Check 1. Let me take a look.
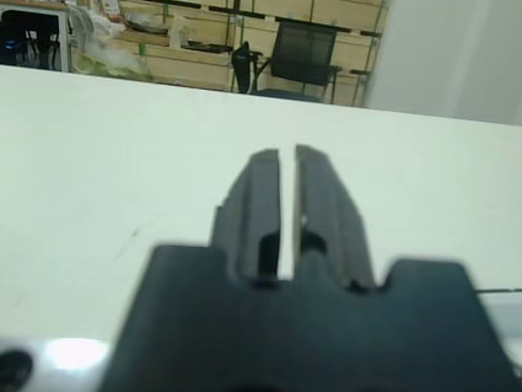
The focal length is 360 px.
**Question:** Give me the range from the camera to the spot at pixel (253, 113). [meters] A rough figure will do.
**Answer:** 0.5 m

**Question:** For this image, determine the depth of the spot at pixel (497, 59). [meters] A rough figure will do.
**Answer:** 2.4 m

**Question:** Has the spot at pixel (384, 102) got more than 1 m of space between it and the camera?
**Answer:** yes

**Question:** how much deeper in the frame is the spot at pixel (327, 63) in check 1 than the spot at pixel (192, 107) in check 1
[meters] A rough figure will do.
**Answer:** 1.8 m

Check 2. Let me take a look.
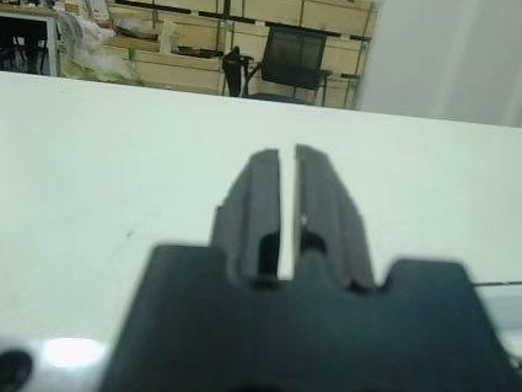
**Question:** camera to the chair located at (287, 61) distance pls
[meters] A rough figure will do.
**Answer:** 2.3 m

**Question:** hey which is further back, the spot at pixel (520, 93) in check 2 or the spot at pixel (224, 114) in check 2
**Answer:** the spot at pixel (520, 93) in check 2

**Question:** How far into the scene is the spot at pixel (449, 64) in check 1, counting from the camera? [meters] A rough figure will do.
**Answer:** 2.4 m

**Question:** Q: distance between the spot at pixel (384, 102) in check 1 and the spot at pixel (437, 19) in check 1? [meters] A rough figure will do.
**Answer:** 0.6 m

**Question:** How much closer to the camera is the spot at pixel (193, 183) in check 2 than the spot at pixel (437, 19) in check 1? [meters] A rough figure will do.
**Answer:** 2.0 m

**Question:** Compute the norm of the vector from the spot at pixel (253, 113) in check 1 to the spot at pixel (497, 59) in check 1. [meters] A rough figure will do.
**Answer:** 2.6 m

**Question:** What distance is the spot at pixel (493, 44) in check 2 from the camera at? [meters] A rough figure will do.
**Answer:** 2.4 m

